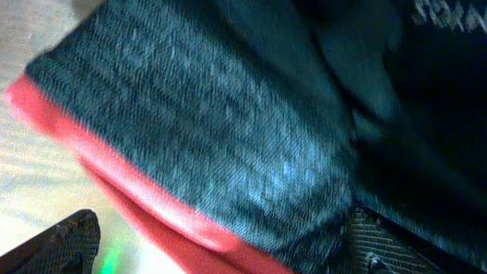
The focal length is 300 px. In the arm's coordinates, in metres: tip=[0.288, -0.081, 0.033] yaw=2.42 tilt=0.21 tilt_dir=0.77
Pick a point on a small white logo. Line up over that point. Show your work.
Small white logo: at (434, 10)
Where the gripper would land: (224, 131)
Gap right in the picture: about 0.064 m
Gap up in the picture: about 0.056 m
Picture right, in the arm's axes = (cos(yaw), sin(yaw)) = (cos(2.42), sin(2.42)) = (-0.751, 0.661)
Picture up, in the arm's axes = (-sin(yaw), cos(yaw)) = (-0.661, -0.751)
Move = gap right * picture right + gap up * picture up = 0.064 * (-0.751, 0.661) + 0.056 * (-0.661, -0.751) = (-0.085, 0.000) m
Goal = tip + move = (0.288, -0.081) + (-0.085, 0.000) = (0.203, -0.081) m
Distance to move = sqrt((-0.085)^2 + 0.000^2) = 0.085 m
Lined up before the move (within 0.02 m)? 0.085 >= 0.02, so no
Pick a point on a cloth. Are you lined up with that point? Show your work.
Cloth: at (272, 93)
Where the gripper would land: (224, 131)
Gap right in the picture: about 0.014 m
Gap up in the picture: about 0.037 m
Picture right, in the arm's axes = (cos(yaw), sin(yaw)) = (cos(2.42), sin(2.42)) = (-0.751, 0.661)
Picture up, in the arm's axes = (-sin(yaw), cos(yaw)) = (-0.661, -0.751)
Move = gap right * picture right + gap up * picture up = 0.014 * (-0.751, 0.661) + 0.037 * (-0.661, -0.751) = (-0.035, -0.019) m
Goal = tip + move = (0.288, -0.081) + (-0.035, -0.019) = (0.253, -0.100) m
Distance to move = sqrt((-0.035)^2 + (-0.019)^2) = 0.040 m
Lined up (within 0.02 m)? 0.040 >= 0.02, so no
